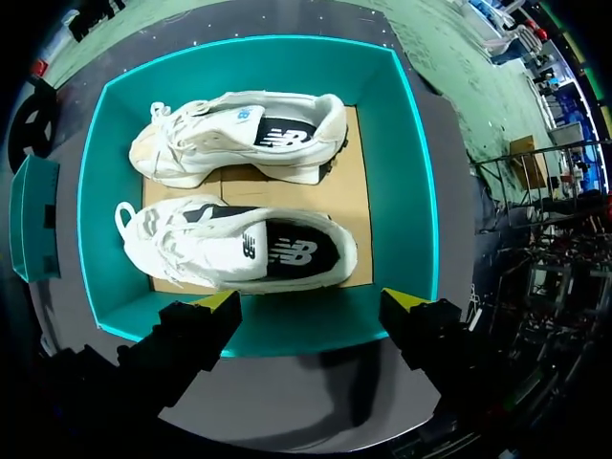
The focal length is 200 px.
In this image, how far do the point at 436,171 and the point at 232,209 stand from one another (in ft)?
1.162

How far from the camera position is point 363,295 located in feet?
0.803

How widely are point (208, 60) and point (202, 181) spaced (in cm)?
16.5

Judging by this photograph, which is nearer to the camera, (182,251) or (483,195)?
(182,251)

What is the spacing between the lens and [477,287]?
1.290 metres

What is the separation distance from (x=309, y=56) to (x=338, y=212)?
0.688 feet

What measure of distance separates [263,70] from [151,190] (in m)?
0.237

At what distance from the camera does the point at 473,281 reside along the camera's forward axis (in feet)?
4.195

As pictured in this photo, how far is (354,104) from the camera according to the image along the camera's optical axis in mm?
287

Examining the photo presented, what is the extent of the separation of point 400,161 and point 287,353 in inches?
8.51

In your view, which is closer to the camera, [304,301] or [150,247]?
[150,247]

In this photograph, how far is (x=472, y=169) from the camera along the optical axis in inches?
50.59

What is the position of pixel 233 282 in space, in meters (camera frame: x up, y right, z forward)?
(-0.061, -0.074, 0.180)

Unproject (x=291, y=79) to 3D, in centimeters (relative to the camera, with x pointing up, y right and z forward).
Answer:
(18.1, -2.5, 21.6)

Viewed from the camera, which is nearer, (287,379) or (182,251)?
(182,251)

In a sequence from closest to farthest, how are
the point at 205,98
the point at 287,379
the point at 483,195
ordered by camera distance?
1. the point at 205,98
2. the point at 287,379
3. the point at 483,195

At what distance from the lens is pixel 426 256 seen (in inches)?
6.57

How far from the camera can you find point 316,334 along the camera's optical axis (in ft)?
0.520

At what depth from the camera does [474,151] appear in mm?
1291

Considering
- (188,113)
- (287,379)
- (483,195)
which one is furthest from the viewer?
(483,195)

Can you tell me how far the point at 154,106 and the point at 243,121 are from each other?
14.1 centimetres

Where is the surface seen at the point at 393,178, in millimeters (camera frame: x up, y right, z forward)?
(48, 96, 218)

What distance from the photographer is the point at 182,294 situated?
0.244 meters
